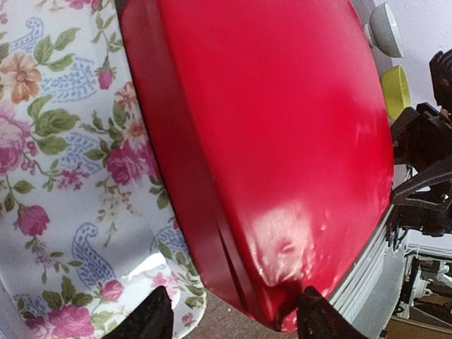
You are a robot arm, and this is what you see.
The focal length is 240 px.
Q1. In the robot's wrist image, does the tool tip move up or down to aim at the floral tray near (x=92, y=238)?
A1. Up.

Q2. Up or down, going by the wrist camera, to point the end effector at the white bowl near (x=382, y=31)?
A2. Up.

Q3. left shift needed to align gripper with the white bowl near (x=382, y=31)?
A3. No.

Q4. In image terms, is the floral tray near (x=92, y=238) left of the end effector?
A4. Yes.

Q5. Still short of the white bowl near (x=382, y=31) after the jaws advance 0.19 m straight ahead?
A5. Yes.

